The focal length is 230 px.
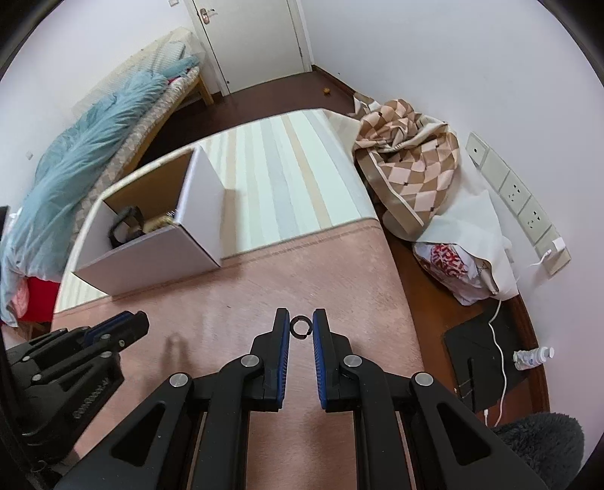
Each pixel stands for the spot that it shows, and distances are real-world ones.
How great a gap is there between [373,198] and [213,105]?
1.98m

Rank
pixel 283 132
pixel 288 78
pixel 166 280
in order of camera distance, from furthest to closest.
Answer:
pixel 288 78 > pixel 283 132 > pixel 166 280

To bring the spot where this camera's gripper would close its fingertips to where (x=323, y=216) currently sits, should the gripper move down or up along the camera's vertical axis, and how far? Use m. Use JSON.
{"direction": "up", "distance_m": 0.075}

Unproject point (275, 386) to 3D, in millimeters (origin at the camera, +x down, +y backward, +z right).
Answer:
(42, -67, -8)

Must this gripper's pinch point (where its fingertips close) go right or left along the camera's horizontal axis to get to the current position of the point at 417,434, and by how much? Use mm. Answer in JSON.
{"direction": "right", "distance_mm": 33}

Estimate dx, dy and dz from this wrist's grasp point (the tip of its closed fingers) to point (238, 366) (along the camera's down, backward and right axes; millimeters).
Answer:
(2, 57, -23)

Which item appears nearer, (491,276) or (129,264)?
(129,264)

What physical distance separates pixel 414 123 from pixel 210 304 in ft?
2.60

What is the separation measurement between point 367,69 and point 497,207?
0.97 meters

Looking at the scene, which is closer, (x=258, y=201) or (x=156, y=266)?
(x=156, y=266)

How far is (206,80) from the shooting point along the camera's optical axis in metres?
1.65

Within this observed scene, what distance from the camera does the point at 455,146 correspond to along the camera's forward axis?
0.47 meters

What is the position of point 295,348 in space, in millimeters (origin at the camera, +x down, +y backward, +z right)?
(69, -165, -4)

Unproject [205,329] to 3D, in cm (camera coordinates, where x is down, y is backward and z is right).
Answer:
(6.4, -18.5, -8.3)

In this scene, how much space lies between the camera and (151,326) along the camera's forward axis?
196 millimetres

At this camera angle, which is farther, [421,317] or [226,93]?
[226,93]

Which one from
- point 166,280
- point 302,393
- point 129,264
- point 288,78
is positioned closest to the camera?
point 302,393

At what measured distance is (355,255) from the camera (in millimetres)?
195

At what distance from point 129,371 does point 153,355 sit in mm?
44

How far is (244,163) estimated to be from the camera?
0.30 m

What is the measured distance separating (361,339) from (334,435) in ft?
0.24

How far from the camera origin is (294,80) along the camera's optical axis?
67.76 inches

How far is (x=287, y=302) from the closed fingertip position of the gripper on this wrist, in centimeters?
5.8

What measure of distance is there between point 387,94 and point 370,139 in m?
0.51

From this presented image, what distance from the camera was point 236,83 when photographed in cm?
178.1

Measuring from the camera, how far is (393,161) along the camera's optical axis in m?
0.63

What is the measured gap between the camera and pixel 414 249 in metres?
0.59
